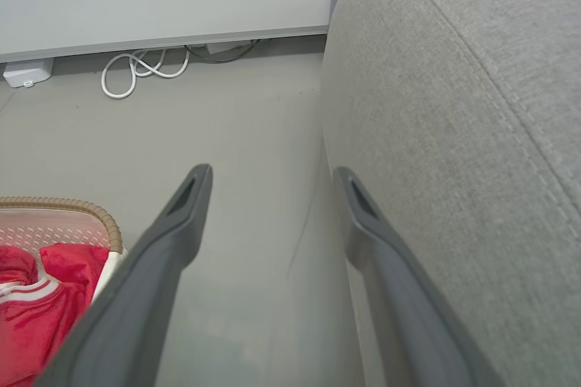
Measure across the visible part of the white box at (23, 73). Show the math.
True size ~ 9.9 cm
Edge pixels: (3, 76), (50, 71)
Size in the image = sqrt((50 - 3)**2 + (76 - 71)**2) = 47 px
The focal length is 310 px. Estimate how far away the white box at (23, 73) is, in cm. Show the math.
Distance = focal length * true size / size in the image = 310 * 9.9 / 47 = 65.3 cm
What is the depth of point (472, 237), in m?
0.125
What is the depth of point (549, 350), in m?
0.093
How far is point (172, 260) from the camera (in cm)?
7.5
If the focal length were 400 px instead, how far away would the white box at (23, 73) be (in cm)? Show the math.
Distance = focal length * true size / size in the image = 400 * 9.9 / 47 = 84.3 cm
